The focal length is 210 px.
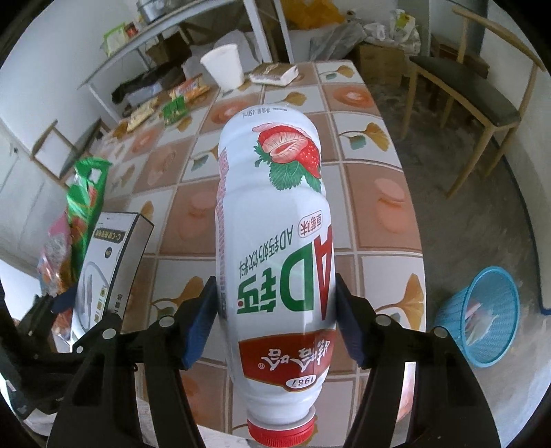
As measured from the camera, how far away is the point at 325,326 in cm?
8.8

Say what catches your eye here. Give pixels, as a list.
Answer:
- blue plastic mesh basket (482, 317)
- wooden chair (472, 86)
- red cap (282, 435)

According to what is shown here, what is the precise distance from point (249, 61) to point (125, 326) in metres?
1.486

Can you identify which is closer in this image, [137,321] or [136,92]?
[137,321]

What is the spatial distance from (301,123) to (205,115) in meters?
0.286

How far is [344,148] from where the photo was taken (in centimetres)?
21.7

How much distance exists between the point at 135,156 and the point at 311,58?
52.06 inches

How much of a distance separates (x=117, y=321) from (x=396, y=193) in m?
0.283

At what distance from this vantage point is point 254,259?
0.090 meters

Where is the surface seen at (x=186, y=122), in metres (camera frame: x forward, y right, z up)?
(0.333, -0.159, 0.192)

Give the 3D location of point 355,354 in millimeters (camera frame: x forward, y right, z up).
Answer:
(69, 33, -51)

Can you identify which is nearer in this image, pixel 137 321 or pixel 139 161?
pixel 137 321

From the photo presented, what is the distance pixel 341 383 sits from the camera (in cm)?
11.8

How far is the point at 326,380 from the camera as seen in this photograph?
12.2 centimetres

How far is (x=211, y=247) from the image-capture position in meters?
0.198

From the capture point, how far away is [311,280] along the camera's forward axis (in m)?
0.087

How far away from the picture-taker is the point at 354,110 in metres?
0.248

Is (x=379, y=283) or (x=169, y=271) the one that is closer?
(x=379, y=283)
